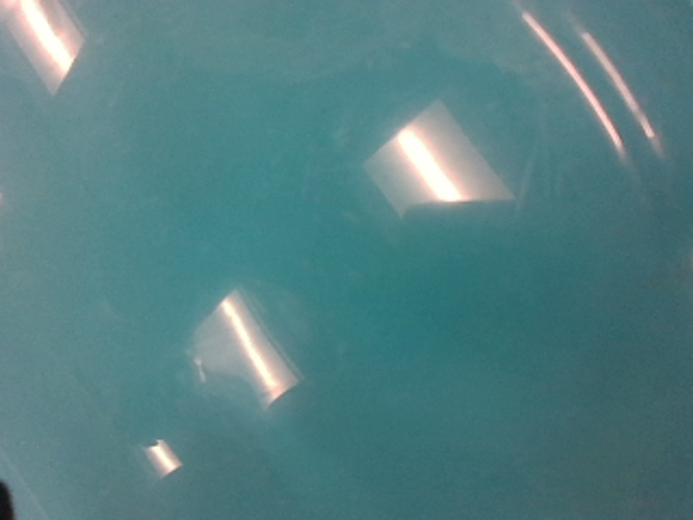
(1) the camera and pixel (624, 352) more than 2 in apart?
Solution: Yes
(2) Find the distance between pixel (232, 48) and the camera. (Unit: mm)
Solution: 94 mm
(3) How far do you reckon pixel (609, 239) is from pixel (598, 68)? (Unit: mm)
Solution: 19 mm
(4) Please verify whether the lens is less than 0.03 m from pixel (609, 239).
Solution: No
